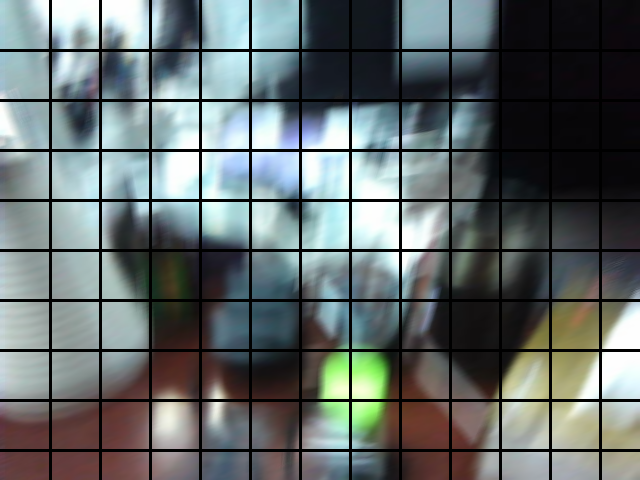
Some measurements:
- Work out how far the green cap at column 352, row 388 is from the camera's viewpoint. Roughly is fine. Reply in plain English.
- Seen from the camera, the green cap at column 352, row 388 lies at a depth of 14 inches.
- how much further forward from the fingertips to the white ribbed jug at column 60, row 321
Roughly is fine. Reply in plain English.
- Counting only the direction the gripper points, the white ribbed jug at column 60, row 321 is ahead of the jaw tips by 11 inches.
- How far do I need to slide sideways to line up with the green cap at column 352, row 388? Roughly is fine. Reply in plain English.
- Lining my fingers up with the green cap at column 352, row 388 takes a sideways move of 1 inch right.
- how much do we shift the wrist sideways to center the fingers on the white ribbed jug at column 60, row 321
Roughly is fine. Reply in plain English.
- The left/right gap between the gripper fingers and the white ribbed jug at column 60, row 321 measures 10 inches left.
